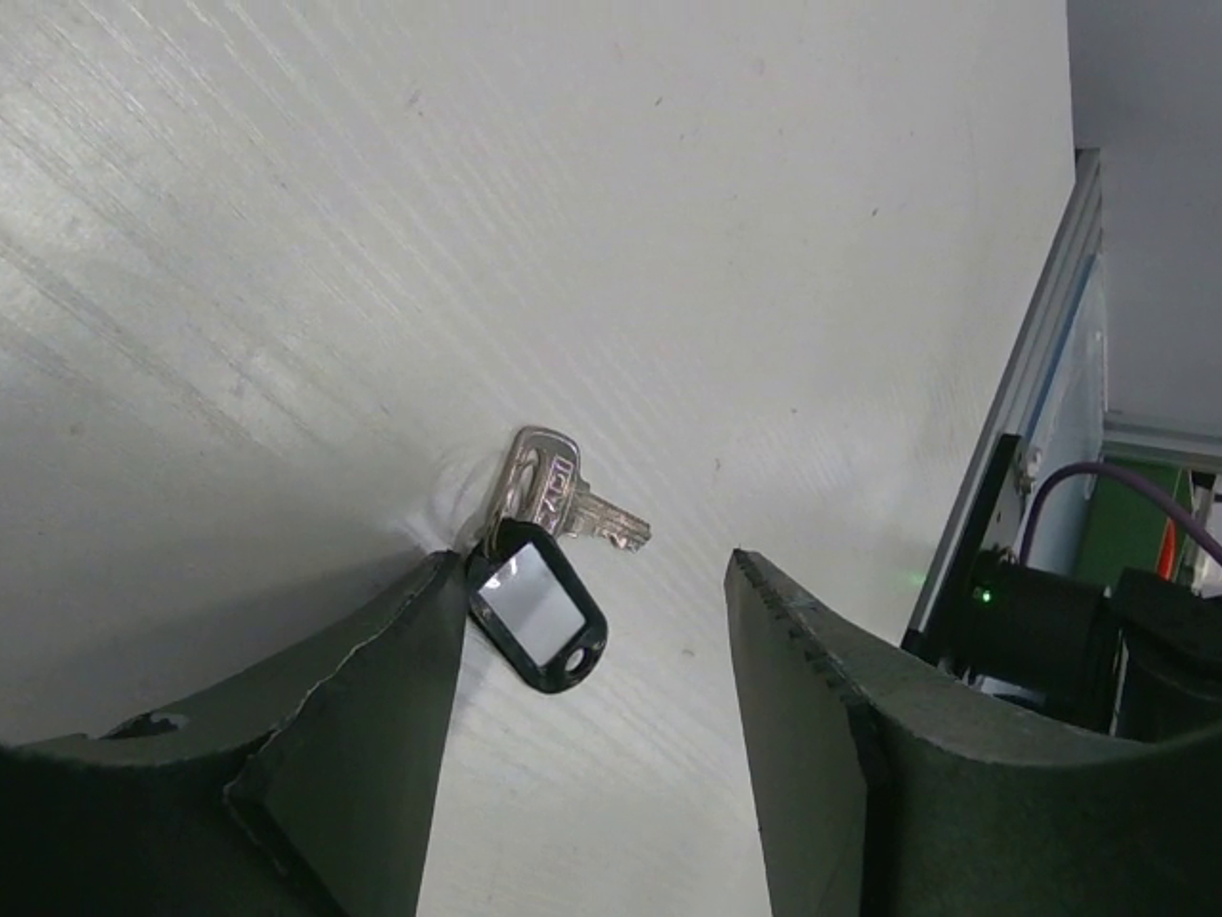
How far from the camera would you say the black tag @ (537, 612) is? 16.8 centimeters
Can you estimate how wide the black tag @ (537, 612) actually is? 2.3 centimeters
